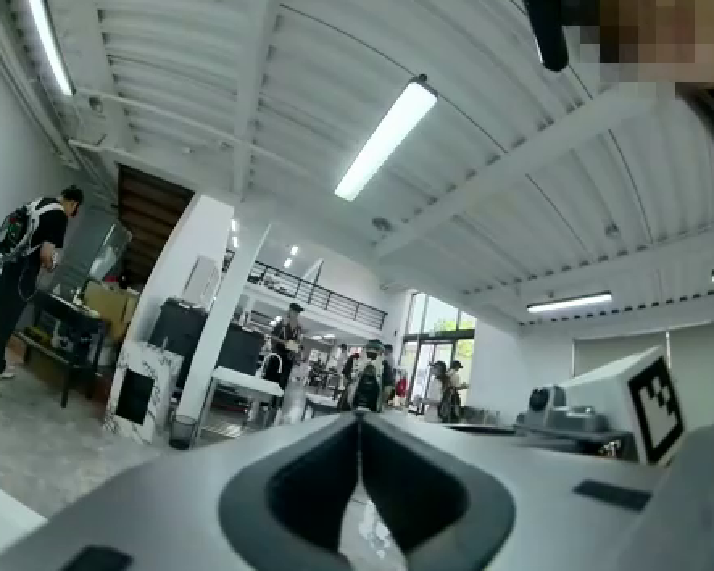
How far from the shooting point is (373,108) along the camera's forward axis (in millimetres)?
1542

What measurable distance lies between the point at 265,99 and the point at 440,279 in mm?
3309

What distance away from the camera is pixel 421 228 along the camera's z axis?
8.022 ft

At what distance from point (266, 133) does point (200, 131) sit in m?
0.785

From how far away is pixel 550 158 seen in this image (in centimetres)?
123.5

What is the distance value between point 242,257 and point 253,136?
127.9 cm

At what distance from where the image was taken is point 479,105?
128.7 cm

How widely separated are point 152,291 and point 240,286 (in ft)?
3.458

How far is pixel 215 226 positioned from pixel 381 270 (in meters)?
2.824

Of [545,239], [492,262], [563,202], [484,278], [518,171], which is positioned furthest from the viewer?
[484,278]

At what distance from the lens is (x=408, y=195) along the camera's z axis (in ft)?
7.572

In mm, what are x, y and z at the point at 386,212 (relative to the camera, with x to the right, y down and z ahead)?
(323, -823, 2638)

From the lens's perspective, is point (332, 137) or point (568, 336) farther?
point (568, 336)

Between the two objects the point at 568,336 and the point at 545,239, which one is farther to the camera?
the point at 568,336

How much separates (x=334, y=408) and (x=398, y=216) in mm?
2185

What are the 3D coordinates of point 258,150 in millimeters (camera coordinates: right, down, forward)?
(-846, -1170, 1868)

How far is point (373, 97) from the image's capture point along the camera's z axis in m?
1.456

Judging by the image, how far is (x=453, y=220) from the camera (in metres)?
2.420

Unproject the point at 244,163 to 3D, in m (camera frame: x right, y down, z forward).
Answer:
(-1.129, -1.232, 2.173)

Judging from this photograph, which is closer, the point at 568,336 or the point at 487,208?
the point at 487,208

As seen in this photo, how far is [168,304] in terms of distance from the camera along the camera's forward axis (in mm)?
2340

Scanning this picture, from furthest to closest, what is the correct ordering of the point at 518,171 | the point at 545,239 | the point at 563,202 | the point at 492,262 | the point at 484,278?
the point at 484,278, the point at 492,262, the point at 545,239, the point at 563,202, the point at 518,171

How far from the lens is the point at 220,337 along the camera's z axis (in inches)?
90.48
